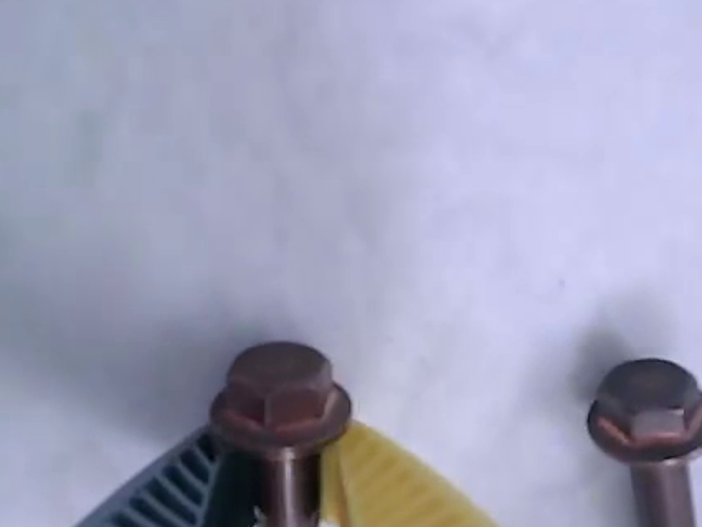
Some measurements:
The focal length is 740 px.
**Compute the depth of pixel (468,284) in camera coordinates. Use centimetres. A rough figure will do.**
13

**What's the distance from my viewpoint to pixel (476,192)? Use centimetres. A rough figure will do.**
13

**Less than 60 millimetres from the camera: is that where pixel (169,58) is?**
No

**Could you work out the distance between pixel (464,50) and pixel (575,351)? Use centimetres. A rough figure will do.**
6

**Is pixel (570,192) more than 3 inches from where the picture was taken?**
Yes

